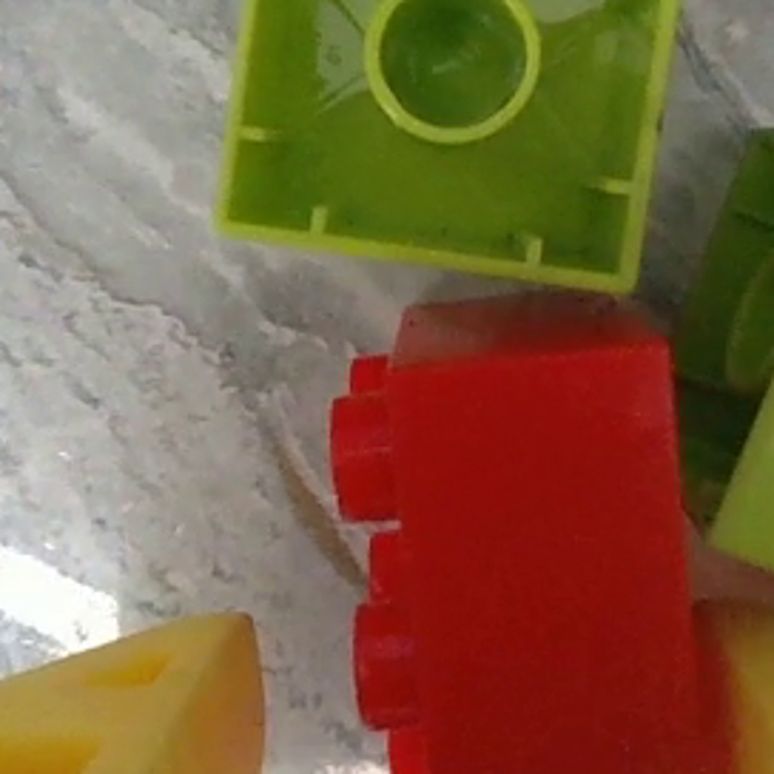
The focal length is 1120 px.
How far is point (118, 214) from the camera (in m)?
0.104
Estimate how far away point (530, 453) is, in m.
0.075
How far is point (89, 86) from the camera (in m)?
0.103
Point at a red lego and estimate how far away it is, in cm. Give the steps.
Location: (525, 621)
Endpoints: (355, 630), (690, 601)
Apparent size = √((690 - 355)² + (630 - 601)²) = 336 px
Physical size ≈ 2.4 cm
Depth = focal length · physical size / apparent size = 1120 · 2.4 / 336 = 8.0 cm
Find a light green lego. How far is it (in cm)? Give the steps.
Location: (462, 9)
Endpoints: (245, 19), (664, 83)
Apparent size = √((664 - 245)² + (83 - 19)²) = 424 px
Physical size ≈ 3.1 cm
Depth = focal length · physical size / apparent size = 1120 · 3.1 / 424 = 8.2 cm
